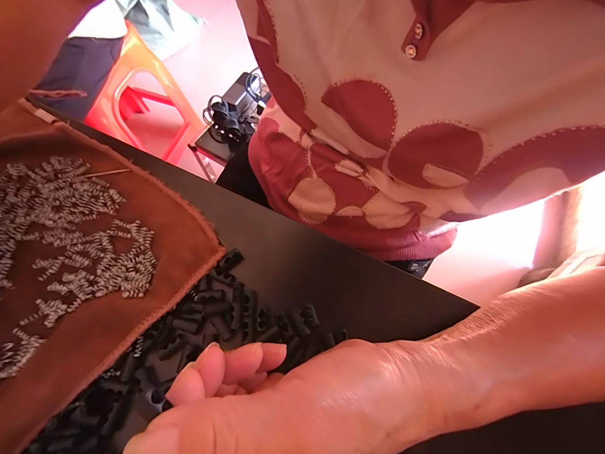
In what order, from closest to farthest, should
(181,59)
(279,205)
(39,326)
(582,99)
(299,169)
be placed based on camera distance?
(582,99) → (39,326) → (299,169) → (279,205) → (181,59)

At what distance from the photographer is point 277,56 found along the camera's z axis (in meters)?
0.240

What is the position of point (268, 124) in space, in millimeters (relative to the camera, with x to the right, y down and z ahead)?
(-47, -143, 378)

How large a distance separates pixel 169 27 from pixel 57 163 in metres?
1.391

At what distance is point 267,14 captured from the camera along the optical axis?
0.702ft

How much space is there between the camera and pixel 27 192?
0.226 meters

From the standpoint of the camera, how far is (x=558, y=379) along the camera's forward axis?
0.452 ft

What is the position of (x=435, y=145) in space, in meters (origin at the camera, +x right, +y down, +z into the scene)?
(0.110, -0.067, 0.226)

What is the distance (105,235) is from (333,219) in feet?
0.799

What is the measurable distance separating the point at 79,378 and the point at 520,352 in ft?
0.852

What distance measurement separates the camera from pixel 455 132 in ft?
0.692

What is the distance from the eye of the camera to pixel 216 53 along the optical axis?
1.524 metres

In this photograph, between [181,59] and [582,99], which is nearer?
[582,99]

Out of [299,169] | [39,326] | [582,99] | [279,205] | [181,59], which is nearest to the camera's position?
[582,99]

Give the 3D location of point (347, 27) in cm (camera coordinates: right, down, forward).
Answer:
(3.3, -14.6, 19.9)

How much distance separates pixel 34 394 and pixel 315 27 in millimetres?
302

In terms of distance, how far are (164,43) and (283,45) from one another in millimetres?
1363

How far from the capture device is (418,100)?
0.215 metres

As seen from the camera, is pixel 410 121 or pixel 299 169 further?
pixel 299 169

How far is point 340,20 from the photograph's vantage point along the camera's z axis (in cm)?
19.6

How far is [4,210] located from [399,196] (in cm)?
36.3

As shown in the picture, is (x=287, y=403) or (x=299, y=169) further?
(x=299, y=169)

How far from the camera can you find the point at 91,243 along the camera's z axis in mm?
213
